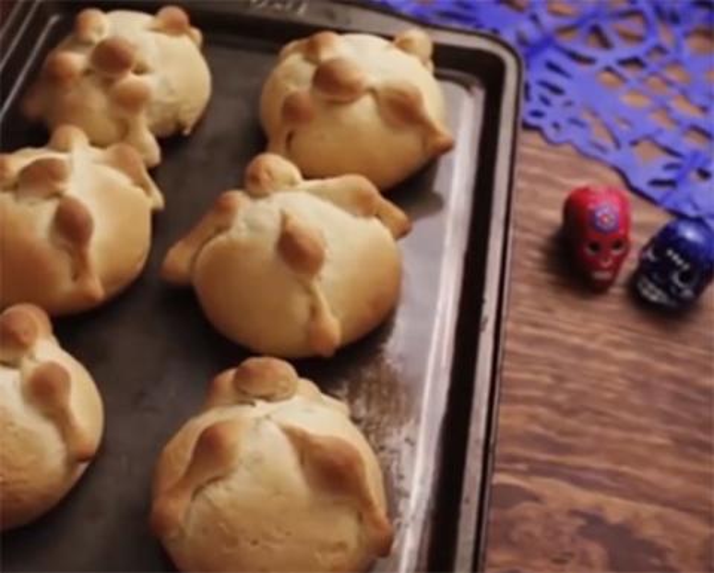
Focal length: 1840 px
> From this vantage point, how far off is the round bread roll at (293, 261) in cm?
In this image, the depth of the round bread roll at (293, 261) is roughly 74.6 centimetres.
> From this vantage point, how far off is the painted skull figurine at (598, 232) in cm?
In this image, the depth of the painted skull figurine at (598, 232) is roughly 82.5 centimetres.
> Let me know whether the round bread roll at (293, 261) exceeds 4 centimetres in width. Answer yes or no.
Yes.
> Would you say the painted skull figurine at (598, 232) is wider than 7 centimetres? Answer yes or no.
No.
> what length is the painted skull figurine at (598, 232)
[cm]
Measured along its longest side, the painted skull figurine at (598, 232) is about 4.6 centimetres.
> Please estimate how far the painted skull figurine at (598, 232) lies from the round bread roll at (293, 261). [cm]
The Euclidean distance from the painted skull figurine at (598, 232) to the round bread roll at (293, 261) measures 15.6 centimetres.
